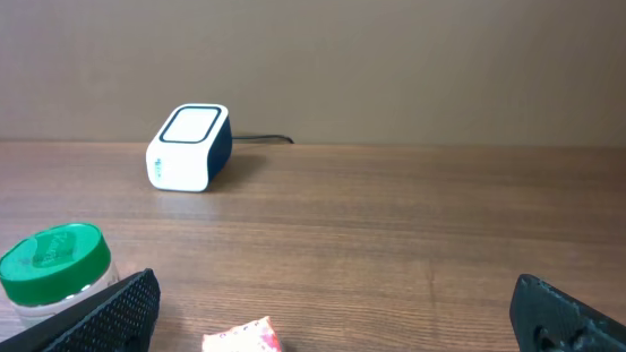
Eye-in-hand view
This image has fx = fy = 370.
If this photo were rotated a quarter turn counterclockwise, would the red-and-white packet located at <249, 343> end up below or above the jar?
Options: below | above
above
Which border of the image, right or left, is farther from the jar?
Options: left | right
right
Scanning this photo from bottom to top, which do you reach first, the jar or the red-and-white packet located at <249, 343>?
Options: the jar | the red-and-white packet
the red-and-white packet
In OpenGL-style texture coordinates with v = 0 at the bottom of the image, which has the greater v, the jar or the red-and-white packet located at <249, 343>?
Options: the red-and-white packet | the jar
the jar
